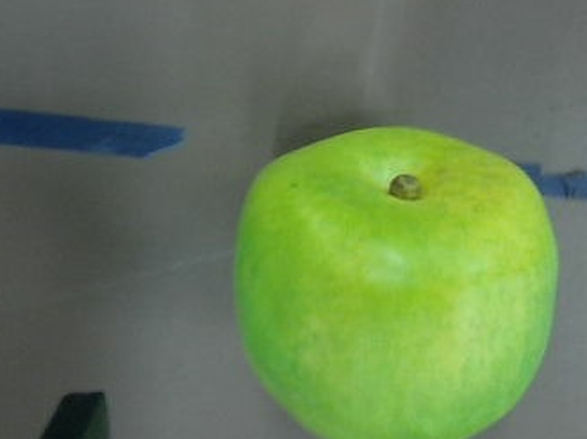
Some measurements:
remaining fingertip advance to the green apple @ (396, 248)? About 2.0 cm.
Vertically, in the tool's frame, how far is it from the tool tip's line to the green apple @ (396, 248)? 2.6 cm up.
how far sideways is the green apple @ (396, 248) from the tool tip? 1.0 cm right.
